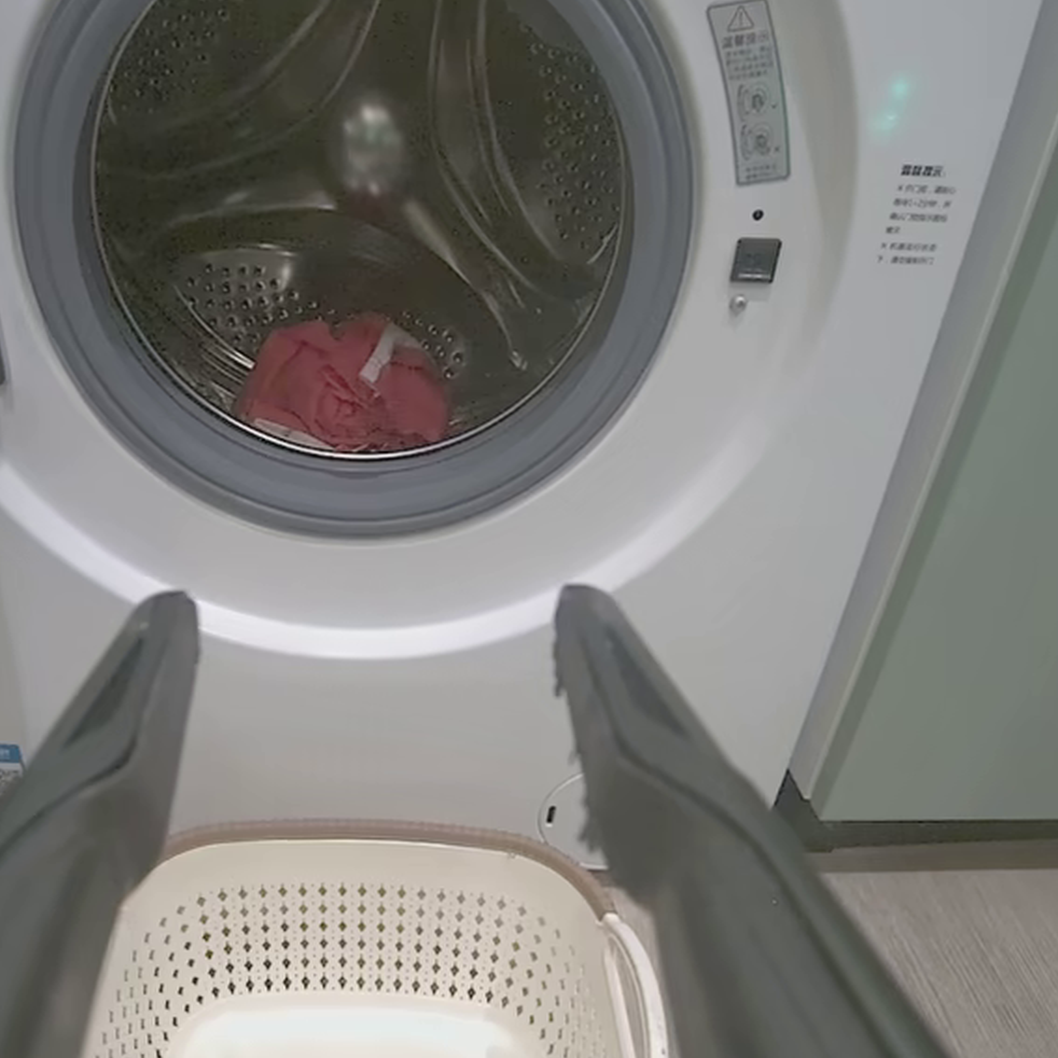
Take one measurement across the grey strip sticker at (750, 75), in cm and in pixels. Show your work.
Real span: about 8.0 cm
Endpoints: (737, 1), (769, 181)
Apparent span = sqrt((769 - 737)^2 + (181 - 1)^2) = 183 px
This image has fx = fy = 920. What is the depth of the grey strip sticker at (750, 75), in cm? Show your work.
Distance from the camera = focal length * real span / apparent span = 920 * 8.0 / 183 = 40.2 cm
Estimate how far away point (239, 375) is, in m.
0.719
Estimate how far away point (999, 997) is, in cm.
63.6
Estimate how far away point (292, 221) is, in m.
0.770
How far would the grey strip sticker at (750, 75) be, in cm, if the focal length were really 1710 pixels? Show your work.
Distance from the camera = focal length * real span / apparent span = 1710 * 8.0 / 183 = 74.8 cm
